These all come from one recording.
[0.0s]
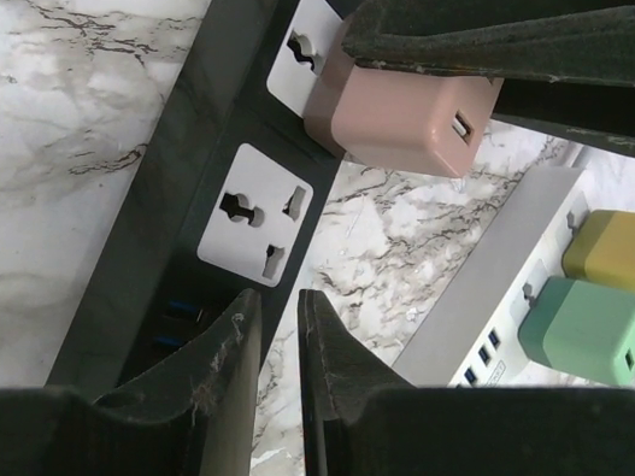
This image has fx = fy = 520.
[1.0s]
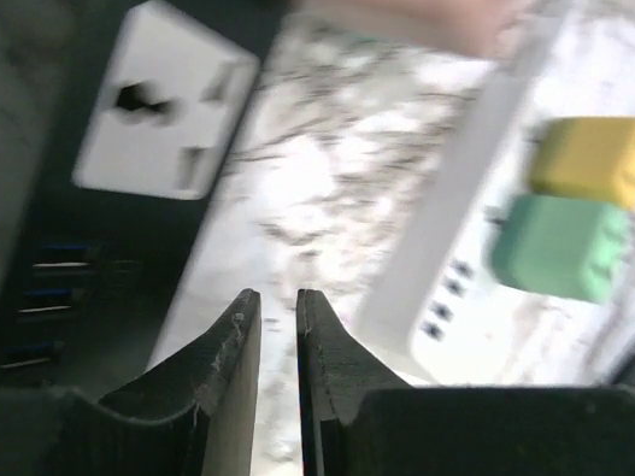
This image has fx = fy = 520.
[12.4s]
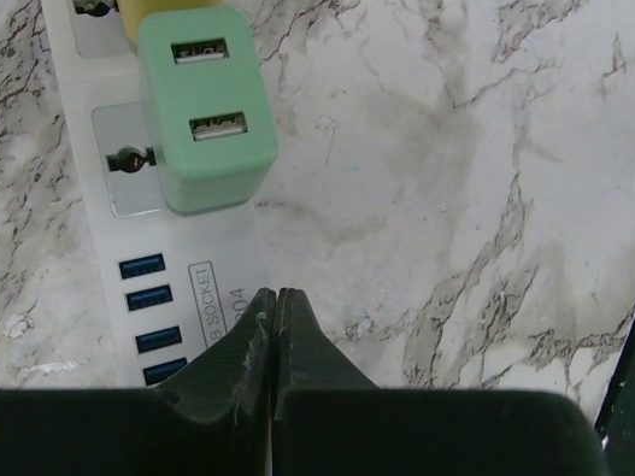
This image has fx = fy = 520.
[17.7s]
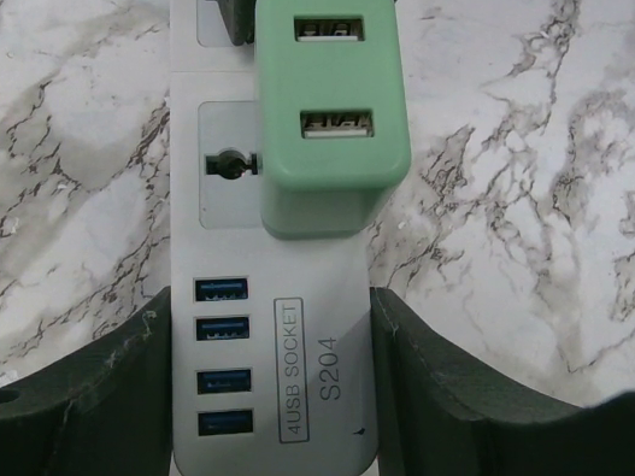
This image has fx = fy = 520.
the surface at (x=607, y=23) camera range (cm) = 28
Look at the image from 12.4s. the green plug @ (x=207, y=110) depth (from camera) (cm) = 11
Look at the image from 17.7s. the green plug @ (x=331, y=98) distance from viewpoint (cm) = 9
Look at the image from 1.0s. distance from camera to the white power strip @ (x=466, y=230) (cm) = 23
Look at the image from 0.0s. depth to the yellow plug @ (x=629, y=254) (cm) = 25
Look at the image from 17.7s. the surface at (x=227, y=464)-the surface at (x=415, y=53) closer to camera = surface at (x=227, y=464)
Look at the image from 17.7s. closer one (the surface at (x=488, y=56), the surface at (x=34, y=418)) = surface at (x=34, y=418)
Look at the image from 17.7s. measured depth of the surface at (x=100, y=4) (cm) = 23
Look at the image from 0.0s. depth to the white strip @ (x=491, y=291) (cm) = 25
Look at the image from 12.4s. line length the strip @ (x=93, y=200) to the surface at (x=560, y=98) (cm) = 21
